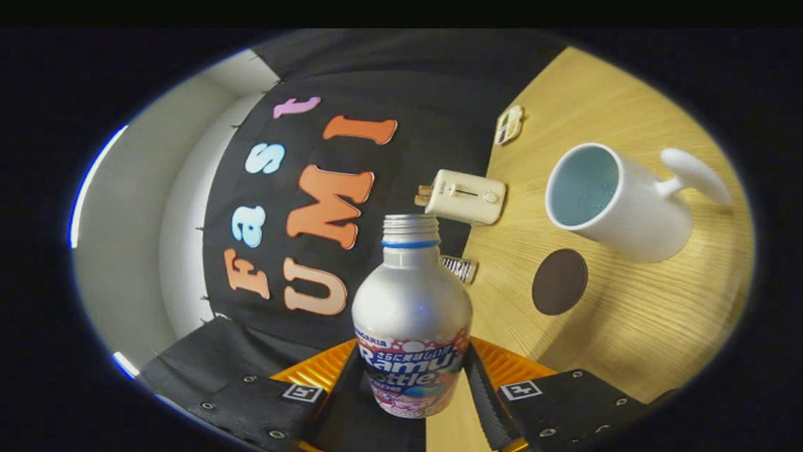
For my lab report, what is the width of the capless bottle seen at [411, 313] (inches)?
about 2.3in
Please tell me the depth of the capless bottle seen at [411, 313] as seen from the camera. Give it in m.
about 0.098m
